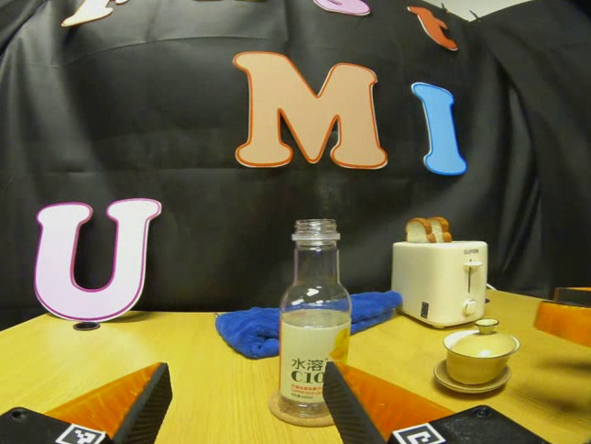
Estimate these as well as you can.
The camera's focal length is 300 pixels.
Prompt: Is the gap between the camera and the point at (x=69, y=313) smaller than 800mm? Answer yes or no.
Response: Yes

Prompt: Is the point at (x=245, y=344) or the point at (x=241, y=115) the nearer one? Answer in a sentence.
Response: Looking at the point at (x=245, y=344) and the point at (x=241, y=115), what sits nearer the lens is the point at (x=245, y=344).

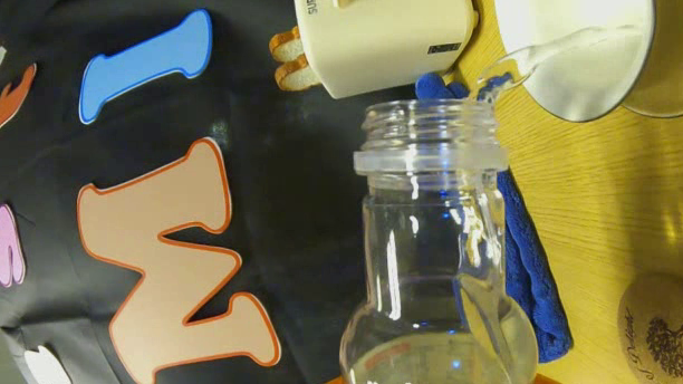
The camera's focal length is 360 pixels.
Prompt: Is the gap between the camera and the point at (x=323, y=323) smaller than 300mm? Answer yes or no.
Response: No

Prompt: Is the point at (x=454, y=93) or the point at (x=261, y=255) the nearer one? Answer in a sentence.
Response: Looking at the point at (x=454, y=93) and the point at (x=261, y=255), what sits nearer the lens is the point at (x=454, y=93).

